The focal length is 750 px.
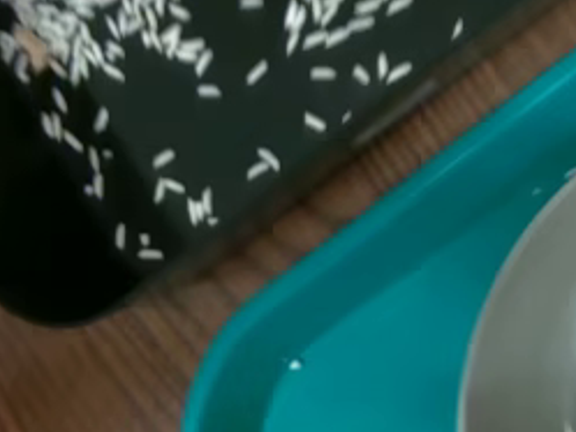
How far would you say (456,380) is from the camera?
0.175 m

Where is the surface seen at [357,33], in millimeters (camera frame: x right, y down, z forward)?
(18, -46, 190)

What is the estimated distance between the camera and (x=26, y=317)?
208 millimetres

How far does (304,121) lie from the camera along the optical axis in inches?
7.66

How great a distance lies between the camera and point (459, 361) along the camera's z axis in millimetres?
175

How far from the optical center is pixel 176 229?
207 mm

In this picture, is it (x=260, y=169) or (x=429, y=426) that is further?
(x=260, y=169)

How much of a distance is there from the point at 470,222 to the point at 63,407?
12.5 centimetres

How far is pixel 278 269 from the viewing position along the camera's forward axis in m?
0.198

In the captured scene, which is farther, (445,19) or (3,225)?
(3,225)

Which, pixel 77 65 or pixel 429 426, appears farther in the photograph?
pixel 77 65

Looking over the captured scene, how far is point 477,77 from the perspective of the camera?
181mm

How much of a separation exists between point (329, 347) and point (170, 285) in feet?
0.156

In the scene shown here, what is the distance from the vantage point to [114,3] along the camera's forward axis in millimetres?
218

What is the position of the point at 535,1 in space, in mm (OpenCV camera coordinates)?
(59, -51, 172)

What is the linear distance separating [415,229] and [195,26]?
8.3 cm

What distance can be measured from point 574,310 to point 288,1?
107 millimetres

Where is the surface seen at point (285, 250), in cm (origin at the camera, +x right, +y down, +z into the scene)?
(0.0, 0.9, 19.7)

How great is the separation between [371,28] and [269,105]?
3.3 centimetres

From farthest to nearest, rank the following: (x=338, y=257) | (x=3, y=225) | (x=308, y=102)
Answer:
(x=3, y=225) > (x=308, y=102) > (x=338, y=257)

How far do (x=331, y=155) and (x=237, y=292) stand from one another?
0.044 m

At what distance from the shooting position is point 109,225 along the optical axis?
0.705 ft

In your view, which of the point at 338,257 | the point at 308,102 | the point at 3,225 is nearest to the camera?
the point at 338,257
